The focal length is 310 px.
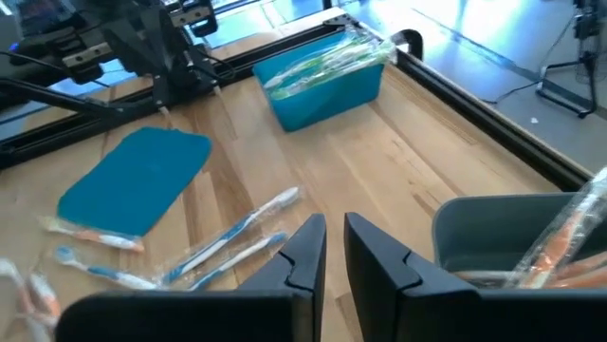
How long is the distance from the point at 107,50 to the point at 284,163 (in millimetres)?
249

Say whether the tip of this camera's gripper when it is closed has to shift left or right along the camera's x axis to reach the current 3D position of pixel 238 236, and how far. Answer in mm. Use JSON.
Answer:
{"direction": "left", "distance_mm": 95}

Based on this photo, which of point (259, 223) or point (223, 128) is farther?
point (223, 128)

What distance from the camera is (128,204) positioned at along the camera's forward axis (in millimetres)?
431

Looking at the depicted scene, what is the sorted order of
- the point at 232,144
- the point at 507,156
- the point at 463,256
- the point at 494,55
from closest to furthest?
1. the point at 463,256
2. the point at 507,156
3. the point at 232,144
4. the point at 494,55

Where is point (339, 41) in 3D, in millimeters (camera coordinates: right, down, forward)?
(48, -211, 500)

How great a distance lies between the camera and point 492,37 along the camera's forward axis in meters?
2.090

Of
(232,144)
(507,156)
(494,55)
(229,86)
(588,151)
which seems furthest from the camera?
(494,55)

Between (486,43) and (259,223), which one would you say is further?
(486,43)

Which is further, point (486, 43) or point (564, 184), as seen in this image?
point (486, 43)

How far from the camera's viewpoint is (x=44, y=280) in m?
0.366

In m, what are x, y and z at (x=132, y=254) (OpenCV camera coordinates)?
(-0.219, 0.103, 0.376)

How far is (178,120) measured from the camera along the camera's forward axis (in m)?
0.557

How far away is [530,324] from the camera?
0.118ft

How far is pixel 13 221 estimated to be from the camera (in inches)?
17.79

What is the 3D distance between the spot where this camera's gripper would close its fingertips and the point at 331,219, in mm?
256

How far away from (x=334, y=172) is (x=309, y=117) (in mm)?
108

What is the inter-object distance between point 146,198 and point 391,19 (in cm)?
262.1

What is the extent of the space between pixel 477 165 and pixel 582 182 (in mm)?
100

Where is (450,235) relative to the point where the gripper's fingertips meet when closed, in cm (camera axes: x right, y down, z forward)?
(11.5, 3.9, 16.6)

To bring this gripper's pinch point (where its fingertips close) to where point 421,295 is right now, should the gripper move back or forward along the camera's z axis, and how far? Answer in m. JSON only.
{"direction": "back", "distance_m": 0.058}

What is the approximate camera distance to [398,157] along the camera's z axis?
0.408 metres

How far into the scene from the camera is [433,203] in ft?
1.153

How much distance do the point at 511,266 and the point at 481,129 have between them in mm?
200

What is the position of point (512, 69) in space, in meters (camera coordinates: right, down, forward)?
(1.210, -0.602, 1.820)

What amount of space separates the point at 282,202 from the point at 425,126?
231 mm

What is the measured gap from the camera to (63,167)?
0.520 m
